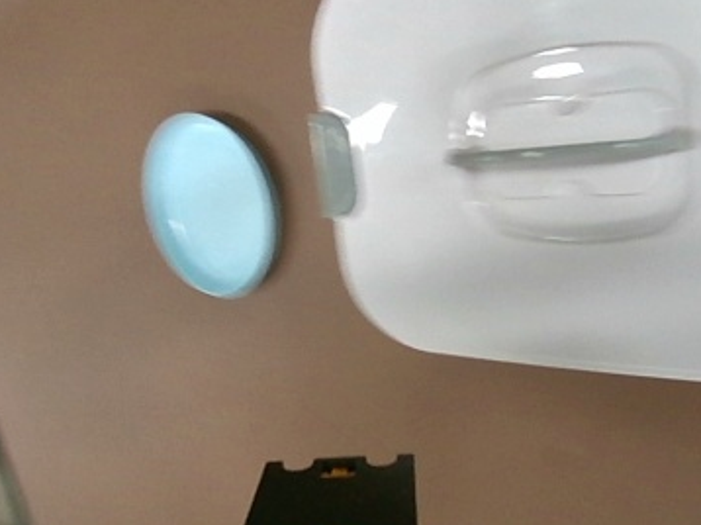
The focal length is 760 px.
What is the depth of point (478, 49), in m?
0.398
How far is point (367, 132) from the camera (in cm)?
45.1
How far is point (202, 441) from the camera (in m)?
0.910
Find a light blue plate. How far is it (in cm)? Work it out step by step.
Location: (210, 204)
Edges: (195, 114), (225, 295)
Apparent size = sqrt((225 - 195)^2 + (295 - 114)^2) = 183 px
Actual size: about 18.5 cm
Depth = focal length * actual size / apparent size = 760 * 18.5 / 183 = 76.8 cm
